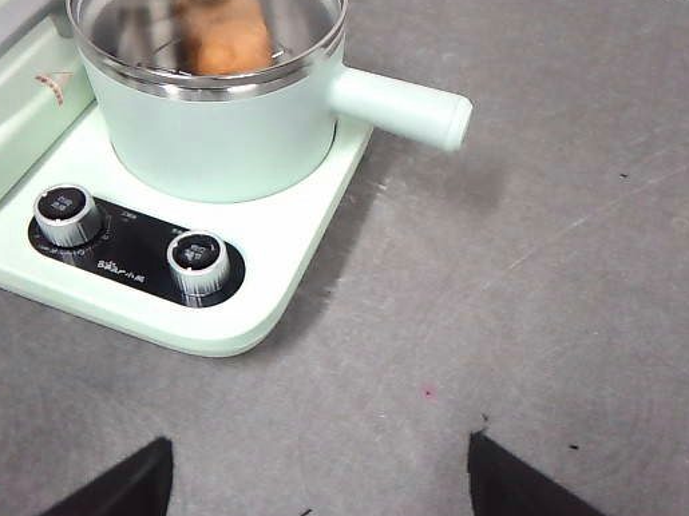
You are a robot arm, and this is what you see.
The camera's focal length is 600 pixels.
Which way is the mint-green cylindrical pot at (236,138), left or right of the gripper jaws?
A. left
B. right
A.
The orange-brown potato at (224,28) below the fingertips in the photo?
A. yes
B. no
B.
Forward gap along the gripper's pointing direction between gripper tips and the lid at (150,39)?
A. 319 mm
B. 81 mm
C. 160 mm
A.
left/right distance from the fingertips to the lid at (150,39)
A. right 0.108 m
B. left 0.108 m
B.
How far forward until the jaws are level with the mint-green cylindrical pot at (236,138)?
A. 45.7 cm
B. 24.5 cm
B.
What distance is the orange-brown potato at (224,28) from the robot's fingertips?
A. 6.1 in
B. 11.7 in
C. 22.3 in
B.
